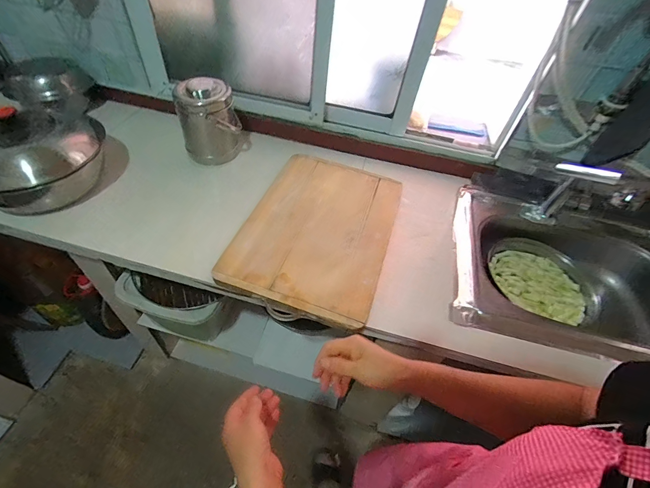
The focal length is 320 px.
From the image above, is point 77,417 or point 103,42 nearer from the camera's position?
point 103,42

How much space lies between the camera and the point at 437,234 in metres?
0.854

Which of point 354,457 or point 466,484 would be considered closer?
point 466,484

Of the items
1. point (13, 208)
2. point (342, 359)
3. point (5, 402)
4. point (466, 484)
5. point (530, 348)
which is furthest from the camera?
point (5, 402)

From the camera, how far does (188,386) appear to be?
1301 millimetres

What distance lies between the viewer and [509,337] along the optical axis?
675mm

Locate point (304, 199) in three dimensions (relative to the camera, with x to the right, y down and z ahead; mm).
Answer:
(-56, -118, 848)

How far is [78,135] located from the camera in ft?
2.582

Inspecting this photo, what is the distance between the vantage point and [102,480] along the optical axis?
41.19 inches

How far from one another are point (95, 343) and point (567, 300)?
1.671 meters

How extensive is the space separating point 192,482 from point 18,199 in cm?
108.8

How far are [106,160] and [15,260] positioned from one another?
0.680 m

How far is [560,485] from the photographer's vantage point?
216mm

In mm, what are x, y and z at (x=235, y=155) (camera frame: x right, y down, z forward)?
(-276, -272, 975)

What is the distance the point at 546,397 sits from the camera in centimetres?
38.6

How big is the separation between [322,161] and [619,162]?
0.815 m

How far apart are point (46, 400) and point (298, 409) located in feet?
3.019

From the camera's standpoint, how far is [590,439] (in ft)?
0.784

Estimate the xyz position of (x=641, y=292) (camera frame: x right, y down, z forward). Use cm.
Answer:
(82.9, 12.7, 87.4)

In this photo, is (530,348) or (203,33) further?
(203,33)

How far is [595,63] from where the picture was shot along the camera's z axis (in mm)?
764

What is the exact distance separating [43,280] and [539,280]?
1.688 meters

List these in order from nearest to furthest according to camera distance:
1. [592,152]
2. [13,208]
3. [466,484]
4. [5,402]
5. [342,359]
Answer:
[466,484], [342,359], [13,208], [592,152], [5,402]
